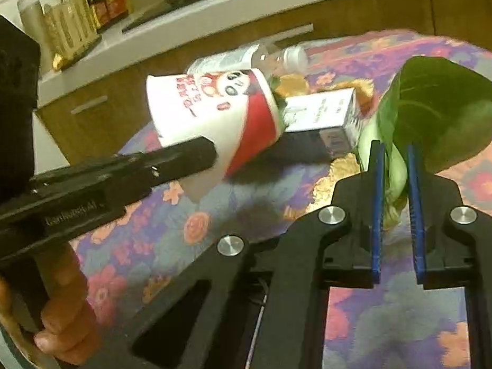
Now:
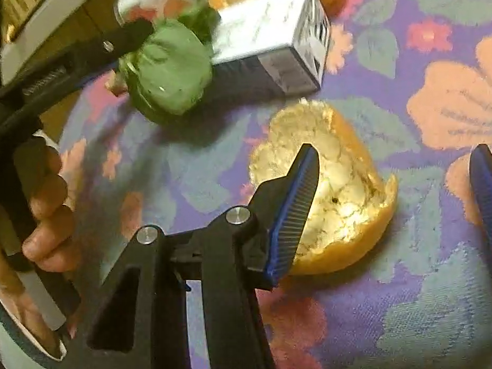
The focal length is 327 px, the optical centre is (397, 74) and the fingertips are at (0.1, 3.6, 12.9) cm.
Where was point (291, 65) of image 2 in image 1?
[341, 138]
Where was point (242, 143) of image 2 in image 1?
[298, 188]
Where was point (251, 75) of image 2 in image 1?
[310, 142]
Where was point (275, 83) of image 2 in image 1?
[326, 150]
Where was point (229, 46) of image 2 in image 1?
[295, 122]
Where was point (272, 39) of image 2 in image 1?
[329, 121]
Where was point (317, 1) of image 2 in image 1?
[356, 102]
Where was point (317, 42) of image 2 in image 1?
[354, 128]
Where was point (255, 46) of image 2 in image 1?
[316, 124]
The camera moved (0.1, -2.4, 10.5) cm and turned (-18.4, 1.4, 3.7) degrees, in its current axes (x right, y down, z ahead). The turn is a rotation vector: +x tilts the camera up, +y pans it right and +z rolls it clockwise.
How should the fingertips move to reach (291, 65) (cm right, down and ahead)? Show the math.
In image 1: (341, 138)
Lens distortion: small
Corrected for the turn = (341, 138) rotated by (18.4, -1.4, -3.7) degrees = (334, 36)
Parallax in x = 334 - 291 = 43 px
Pixels from centre = 334 - 397 = -63 px
Depth = (focal length × move right - pixels from centre × move ahead) / parallax = (327 × 0.1 - (-63) × 10.5) / 43 = (32.7 - (-661.5)) / 43 = 694.2 / 43 = 16.1 cm
Right of the camera ≈ -5.4 cm
Down from the camera ≈ -0.5 cm
From the fingertips = (right, down, depth) - fingertips = (-5.4, -0.5, 16.1) - (0.1, 3.6, 12.9) = (-5.5, -4.1, 3.2) cm
Between the fingers? no
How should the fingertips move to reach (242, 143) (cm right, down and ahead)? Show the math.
In image 1: (298, 188)
Lens distortion: too large to triangulate
Estimated depth ≈ 17.0 cm
Right of the camera ≈ -8.9 cm
Down from the camera ≈ 3.9 cm
From the fingertips = (right, down, depth) - fingertips = (-8.9, 3.9, 17.0) - (0.1, 3.6, 12.9) = (-9.0, 0.3, 4.1) cm
Between the fingers? no
